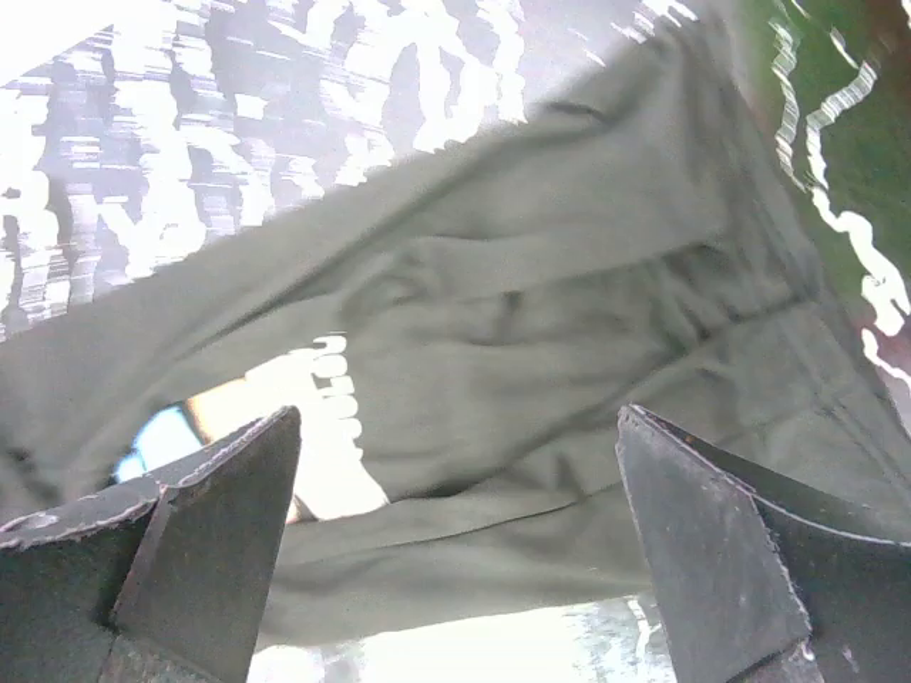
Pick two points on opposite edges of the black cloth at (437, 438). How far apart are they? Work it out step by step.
Physical size ≈ 25.2 cm
Edges: (327, 197), (516, 610)
Apparent size = √((516 − 327)² + (610 − 197)²) = 454 px
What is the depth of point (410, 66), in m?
0.329
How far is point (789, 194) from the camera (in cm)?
25.1
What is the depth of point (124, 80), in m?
0.415
